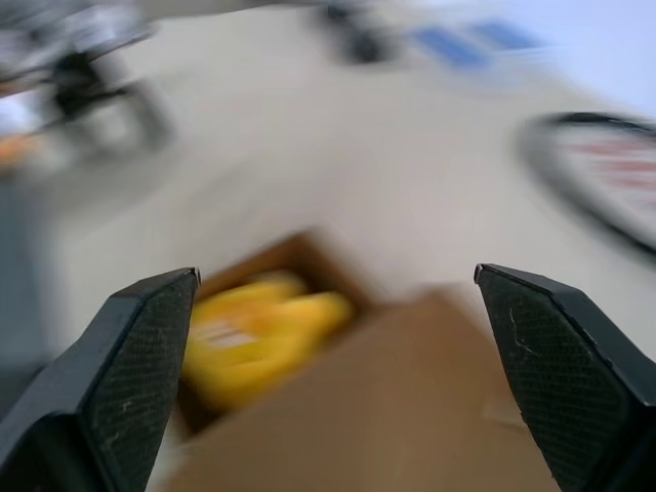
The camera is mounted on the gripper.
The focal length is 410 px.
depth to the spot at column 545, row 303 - 2.9 inches
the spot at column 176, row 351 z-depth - 3.5 inches
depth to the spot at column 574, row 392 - 2.6 inches
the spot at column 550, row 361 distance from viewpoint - 2.8 inches
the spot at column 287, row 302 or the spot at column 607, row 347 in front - the spot at column 607, row 347
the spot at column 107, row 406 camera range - 2.3 inches
